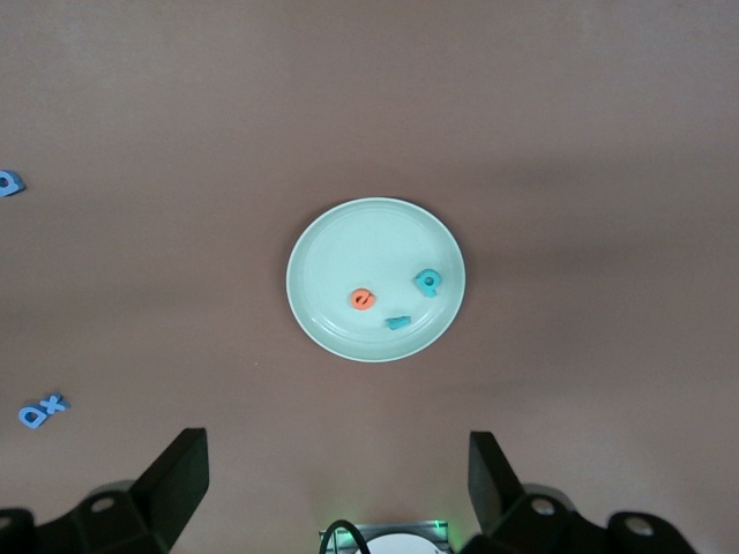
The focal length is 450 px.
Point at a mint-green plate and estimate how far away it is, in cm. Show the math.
Pixel: (371, 242)
Opposite edges: (286, 279), (464, 279)
Apparent size = 464 - 286 = 178 px
Actual size ≈ 19.7 cm
Distance from the camera = focal length * actual size / apparent size = 450 * 19.7 / 178 = 49.8 cm
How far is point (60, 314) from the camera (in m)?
0.52
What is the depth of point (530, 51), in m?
0.44
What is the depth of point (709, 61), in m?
0.45
